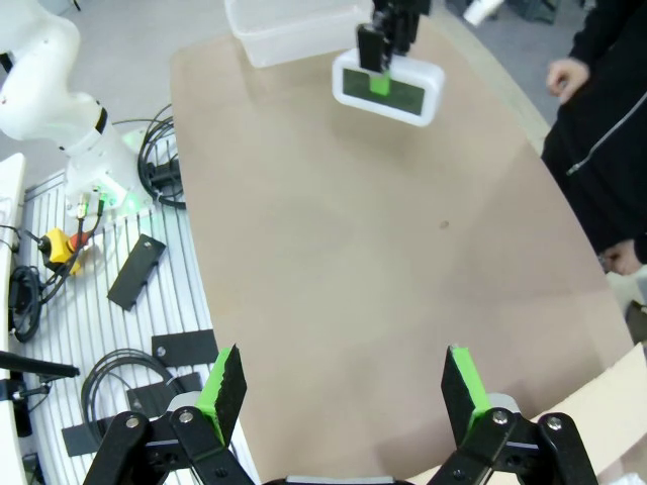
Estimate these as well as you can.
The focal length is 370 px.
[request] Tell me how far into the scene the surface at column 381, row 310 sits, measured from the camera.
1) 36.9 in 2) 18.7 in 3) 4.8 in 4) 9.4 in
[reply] 2
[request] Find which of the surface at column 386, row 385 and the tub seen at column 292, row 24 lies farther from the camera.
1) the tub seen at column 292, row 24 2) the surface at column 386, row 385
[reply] 1
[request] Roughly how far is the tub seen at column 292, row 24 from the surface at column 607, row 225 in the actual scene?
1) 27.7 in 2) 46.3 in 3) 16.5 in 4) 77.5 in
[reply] 1
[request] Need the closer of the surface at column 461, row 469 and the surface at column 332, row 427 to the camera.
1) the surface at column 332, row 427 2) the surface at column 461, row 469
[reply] 2
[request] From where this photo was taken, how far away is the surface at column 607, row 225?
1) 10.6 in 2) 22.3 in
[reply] 2
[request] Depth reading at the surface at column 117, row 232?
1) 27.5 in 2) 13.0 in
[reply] 1
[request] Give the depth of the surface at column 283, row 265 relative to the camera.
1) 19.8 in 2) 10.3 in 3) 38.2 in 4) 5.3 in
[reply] 1
